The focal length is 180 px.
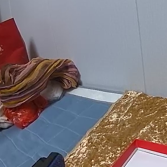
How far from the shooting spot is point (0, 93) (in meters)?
0.586

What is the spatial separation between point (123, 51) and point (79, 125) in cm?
25.5

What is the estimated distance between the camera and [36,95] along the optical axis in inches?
24.73

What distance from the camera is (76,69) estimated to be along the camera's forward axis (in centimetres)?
71.1

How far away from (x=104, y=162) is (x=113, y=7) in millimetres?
420

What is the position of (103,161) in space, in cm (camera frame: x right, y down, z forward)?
(3.5, 16.1, 35.0)

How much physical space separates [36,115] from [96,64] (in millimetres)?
276

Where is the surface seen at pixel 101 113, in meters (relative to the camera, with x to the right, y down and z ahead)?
(0.052, 0.086, 0.513)

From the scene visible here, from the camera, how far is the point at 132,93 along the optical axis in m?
0.555

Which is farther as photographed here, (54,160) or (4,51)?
(4,51)

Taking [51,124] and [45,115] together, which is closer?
[51,124]

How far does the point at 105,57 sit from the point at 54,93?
0.242m

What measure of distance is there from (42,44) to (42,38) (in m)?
0.035

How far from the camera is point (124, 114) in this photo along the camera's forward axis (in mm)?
470

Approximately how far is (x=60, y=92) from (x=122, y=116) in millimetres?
310

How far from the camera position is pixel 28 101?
59.9 centimetres

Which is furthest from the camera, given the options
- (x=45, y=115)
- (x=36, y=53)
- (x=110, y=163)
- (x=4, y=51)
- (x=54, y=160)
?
(x=36, y=53)

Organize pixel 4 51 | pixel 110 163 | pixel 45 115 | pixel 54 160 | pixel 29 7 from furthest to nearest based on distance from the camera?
1. pixel 29 7
2. pixel 4 51
3. pixel 45 115
4. pixel 110 163
5. pixel 54 160

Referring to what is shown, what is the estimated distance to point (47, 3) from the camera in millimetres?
696

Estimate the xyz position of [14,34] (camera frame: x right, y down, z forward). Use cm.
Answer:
(-31.9, -21.6, 74.3)

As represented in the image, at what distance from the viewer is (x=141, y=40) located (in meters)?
0.477

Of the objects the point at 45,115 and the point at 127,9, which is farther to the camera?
the point at 45,115

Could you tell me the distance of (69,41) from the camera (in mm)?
686
